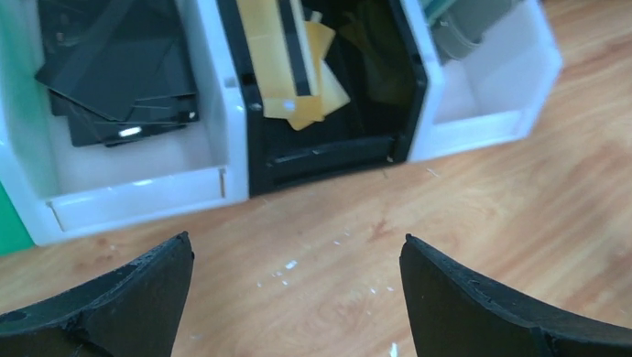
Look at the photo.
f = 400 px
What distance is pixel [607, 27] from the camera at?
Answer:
45.8 centimetres
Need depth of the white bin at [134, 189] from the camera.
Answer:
21.2 centimetres
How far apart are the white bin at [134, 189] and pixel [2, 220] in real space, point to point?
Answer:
6.3 centimetres
